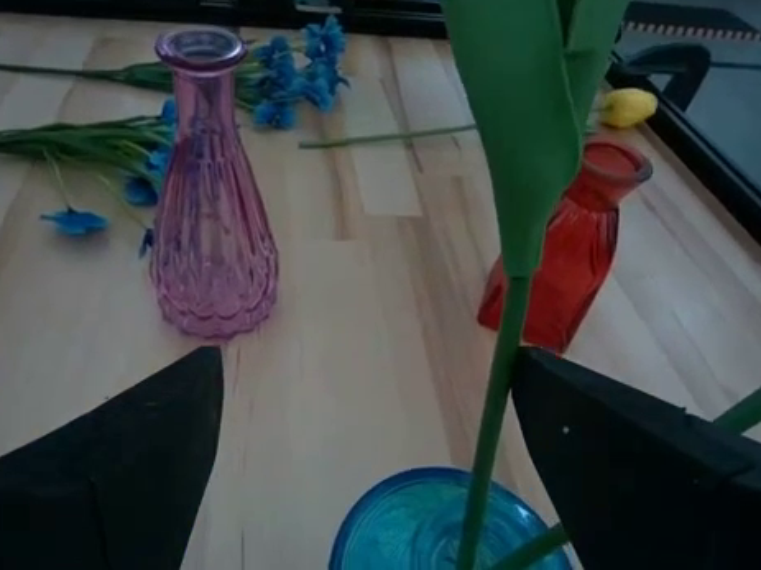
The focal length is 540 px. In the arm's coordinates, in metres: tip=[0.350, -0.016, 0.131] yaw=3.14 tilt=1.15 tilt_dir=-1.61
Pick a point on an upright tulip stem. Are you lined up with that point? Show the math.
Upright tulip stem: at (516, 194)
Spot straight below the gripper: (342, 499)
Error right in the picture ≈ 0.020 m
Error up in the picture ≈ 0.011 m
Picture right, in the arm's axes = (cos(yaw), sin(yaw)) = (cos(3.14), sin(3.14)) = (-1.000, 0.002)
Picture up, in the arm's axes = (-sin(yaw), cos(yaw)) = (-0.002, -1.000)
Move = error right × picture right + error up × picture up = 0.020 × (-1.000, 0.002) + 0.011 × (-0.002, -1.000) = (-0.020, -0.011) m
New position = tip + move = (0.350, -0.016) + (-0.020, -0.011) = (0.330, -0.027) m
Length of the move = √((-0.020)² + (-0.011)²) = 0.023 m
Lined up (within 0.02 m)? 0.023 ≥ 0.02, so no
